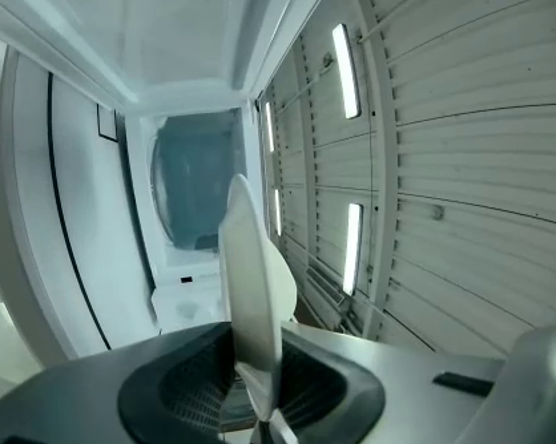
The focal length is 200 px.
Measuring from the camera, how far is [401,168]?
2082mm

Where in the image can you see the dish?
[250,273]

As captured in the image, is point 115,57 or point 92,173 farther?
point 92,173

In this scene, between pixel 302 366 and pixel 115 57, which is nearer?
pixel 302 366

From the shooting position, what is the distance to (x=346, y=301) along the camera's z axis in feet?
10.379

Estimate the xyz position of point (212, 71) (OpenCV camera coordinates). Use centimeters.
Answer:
(-7.8, -19.6, 21.3)

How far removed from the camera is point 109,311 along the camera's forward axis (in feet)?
0.644

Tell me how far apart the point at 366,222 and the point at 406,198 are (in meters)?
0.764

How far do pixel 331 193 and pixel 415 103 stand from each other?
6.505ft

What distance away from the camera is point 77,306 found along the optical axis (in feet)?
0.459

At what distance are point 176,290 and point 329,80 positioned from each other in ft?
12.046

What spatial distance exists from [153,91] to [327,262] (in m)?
4.002

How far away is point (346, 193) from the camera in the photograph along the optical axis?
3.122 m

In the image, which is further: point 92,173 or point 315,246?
point 315,246

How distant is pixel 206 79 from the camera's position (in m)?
0.228

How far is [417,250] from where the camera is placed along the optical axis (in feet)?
6.643

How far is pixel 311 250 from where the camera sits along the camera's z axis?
14.108 ft

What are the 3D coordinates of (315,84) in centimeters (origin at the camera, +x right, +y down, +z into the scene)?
(74.9, -246.4, 325.1)
